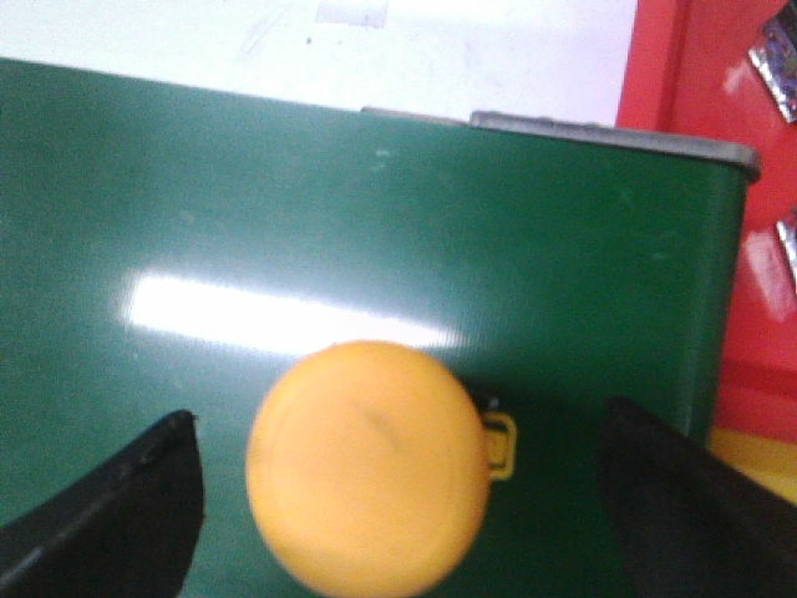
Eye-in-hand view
To center on the red tray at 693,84, the arm must translate right.
The gap from the gripper tips to the yellow button at 369,472 is around 22 mm.
Going by the hand-eye camera, the hand must shift toward the red tray up.
